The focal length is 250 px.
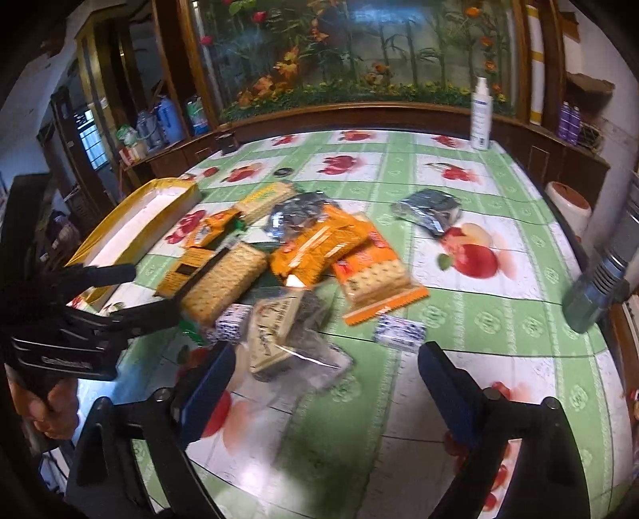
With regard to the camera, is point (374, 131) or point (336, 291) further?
point (374, 131)

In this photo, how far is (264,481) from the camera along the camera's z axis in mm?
114

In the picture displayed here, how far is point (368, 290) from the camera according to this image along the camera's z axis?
0.187 m

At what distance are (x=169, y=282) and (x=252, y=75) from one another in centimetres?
141.3

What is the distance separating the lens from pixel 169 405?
0.062 m

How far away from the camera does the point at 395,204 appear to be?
0.850 feet

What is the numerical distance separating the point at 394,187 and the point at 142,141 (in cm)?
206.6

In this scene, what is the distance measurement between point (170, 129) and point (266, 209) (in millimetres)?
1667

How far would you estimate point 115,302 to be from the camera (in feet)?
0.836

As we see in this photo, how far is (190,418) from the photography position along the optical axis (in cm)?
6.3

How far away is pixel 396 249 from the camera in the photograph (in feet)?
0.785

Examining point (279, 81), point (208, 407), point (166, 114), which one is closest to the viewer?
point (208, 407)

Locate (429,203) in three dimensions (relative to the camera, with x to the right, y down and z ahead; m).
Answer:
(0.113, -0.079, 0.246)

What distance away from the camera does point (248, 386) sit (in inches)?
6.47

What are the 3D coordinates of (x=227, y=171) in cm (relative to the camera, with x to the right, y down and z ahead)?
(-22.7, -23.8, 49.6)

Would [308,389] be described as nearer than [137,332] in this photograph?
No

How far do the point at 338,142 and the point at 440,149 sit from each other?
22.6 centimetres

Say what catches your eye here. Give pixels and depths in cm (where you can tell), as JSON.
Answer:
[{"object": "beige label", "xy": [275, 335], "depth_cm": 14.6}, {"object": "grey flashlight", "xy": [599, 288]}, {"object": "white spray bottle", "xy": [479, 116], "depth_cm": 36.4}, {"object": "clear cracker pack", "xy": [223, 280]}]
